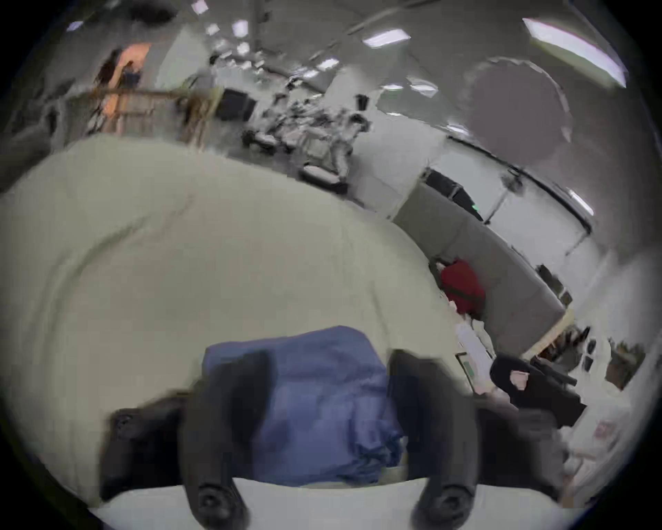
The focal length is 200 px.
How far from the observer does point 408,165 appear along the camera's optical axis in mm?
2585

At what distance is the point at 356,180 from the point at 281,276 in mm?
3520

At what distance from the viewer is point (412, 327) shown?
43.3 centimetres

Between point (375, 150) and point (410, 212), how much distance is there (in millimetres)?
2582

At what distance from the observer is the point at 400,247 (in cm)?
86.2

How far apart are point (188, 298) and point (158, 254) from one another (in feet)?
0.307

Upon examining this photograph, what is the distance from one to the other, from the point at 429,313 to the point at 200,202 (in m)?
0.674

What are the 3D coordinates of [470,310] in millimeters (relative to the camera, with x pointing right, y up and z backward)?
(571, -184, -661)

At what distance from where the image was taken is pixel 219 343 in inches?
7.46

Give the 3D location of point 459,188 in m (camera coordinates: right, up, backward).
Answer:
(2.664, 1.603, -3.311)

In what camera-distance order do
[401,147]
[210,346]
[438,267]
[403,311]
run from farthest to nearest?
[401,147], [438,267], [403,311], [210,346]

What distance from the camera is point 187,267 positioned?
23.3 cm

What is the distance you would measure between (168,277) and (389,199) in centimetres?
306.4

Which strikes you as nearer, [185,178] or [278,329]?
[278,329]

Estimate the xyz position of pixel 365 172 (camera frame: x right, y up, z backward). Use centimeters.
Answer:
(61.7, 168.3, -325.1)

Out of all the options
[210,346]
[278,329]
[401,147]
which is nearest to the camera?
[210,346]

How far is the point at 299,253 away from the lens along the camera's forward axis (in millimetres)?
414

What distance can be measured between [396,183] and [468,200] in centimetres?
205.0

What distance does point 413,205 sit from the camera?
46.81 inches

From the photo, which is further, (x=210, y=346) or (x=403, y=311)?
(x=403, y=311)

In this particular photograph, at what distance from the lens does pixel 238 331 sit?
21.5 cm

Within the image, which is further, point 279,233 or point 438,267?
point 438,267

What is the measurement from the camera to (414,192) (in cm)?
120.6
